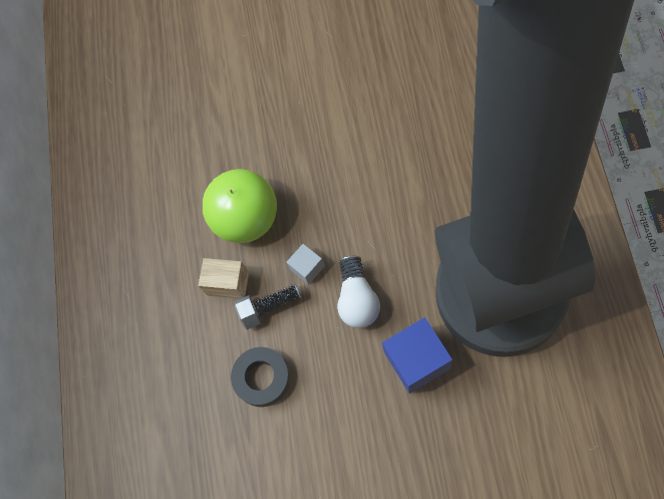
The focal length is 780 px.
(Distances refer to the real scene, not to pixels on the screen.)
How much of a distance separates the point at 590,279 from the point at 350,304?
25.0 centimetres

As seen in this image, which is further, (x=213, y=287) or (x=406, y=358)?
(x=213, y=287)

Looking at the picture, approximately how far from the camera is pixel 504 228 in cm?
60.6

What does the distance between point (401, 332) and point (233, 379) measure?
7.47 inches

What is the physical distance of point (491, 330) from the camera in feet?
2.677

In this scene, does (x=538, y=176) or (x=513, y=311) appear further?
(x=513, y=311)

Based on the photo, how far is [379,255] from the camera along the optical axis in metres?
0.893

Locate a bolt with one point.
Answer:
(263, 305)

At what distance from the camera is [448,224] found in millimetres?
740

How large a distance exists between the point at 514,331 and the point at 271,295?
0.868 feet

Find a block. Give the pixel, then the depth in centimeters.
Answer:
[305, 263], 86.9 centimeters

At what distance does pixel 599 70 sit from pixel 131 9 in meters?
0.767

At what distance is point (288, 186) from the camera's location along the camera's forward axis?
0.934 m

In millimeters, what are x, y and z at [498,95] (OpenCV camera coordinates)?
(100, -92, 467)

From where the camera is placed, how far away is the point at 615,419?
80.8 centimetres

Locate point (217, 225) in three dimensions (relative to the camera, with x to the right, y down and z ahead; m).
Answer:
(-0.126, -0.026, 0.862)

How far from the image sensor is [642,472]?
78.8 cm

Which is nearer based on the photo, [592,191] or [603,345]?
[603,345]

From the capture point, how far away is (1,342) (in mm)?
1013
